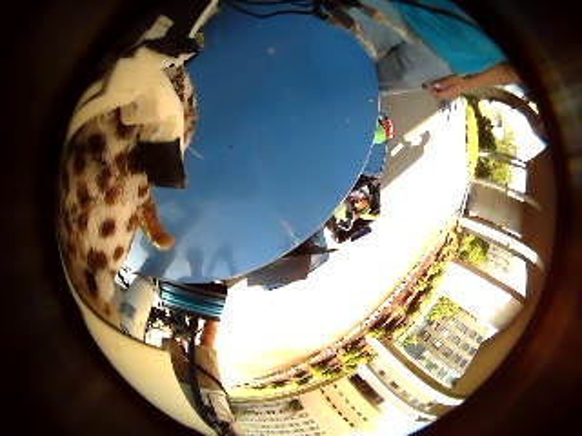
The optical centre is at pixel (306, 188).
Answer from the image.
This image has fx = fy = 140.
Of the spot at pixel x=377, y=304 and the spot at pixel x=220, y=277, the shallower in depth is the spot at pixel x=220, y=277.
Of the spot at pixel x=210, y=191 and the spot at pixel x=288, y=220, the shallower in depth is the spot at pixel x=210, y=191.
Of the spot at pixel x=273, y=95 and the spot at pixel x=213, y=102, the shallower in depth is the spot at pixel x=213, y=102.
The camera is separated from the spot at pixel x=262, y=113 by 0.228 m.
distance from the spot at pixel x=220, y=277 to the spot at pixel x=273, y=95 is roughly 0.431 m
